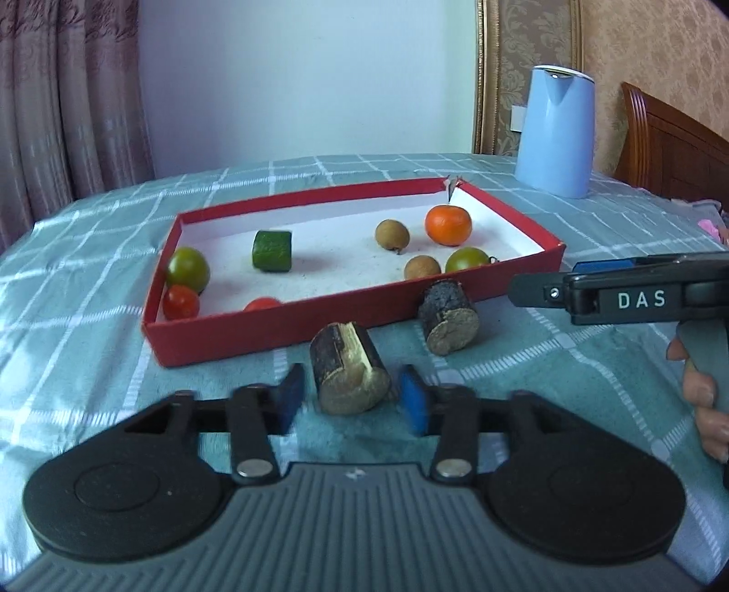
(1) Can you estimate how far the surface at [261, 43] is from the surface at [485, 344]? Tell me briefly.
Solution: Best guess: 1.190m.
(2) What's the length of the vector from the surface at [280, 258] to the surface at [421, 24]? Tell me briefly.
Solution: They're about 1.080m apart.
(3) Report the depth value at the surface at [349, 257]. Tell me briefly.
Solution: Close to 0.285m.
